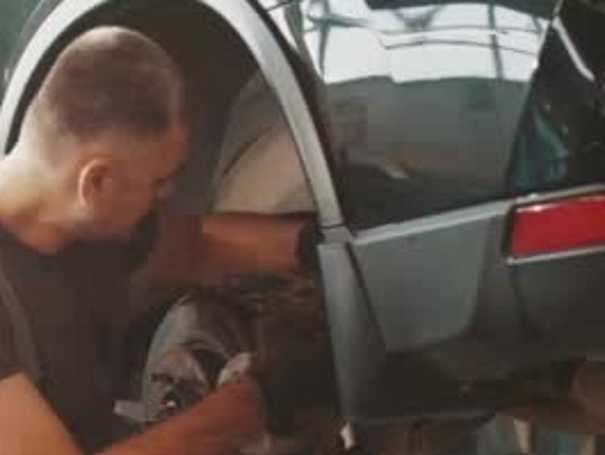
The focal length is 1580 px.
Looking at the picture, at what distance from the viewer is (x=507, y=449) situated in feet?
16.1

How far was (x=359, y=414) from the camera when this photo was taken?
1.50 metres

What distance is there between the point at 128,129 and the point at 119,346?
1.23 feet

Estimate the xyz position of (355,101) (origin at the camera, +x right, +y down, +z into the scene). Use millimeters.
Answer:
(48, -115, 1458)

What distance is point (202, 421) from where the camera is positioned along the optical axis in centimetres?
167

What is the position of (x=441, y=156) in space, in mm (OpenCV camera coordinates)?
(122, -62, 1396)

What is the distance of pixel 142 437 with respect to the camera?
5.49 feet

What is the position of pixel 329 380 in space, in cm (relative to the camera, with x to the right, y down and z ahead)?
(3, 17, 176)

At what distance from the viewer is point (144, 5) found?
1.84 metres

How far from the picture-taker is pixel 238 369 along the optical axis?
5.71 feet

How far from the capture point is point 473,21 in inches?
53.5

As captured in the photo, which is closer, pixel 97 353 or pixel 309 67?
pixel 309 67

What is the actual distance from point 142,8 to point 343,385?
1.89ft

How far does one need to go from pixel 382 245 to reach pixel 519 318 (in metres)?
0.16

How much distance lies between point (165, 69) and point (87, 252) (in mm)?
293

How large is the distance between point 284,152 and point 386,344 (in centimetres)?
44

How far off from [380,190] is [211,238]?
17.6 inches

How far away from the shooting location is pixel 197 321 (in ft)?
5.95

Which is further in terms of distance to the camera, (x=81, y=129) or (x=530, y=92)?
(x=81, y=129)

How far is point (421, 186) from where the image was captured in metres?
1.42

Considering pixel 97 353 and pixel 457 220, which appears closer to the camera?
pixel 457 220
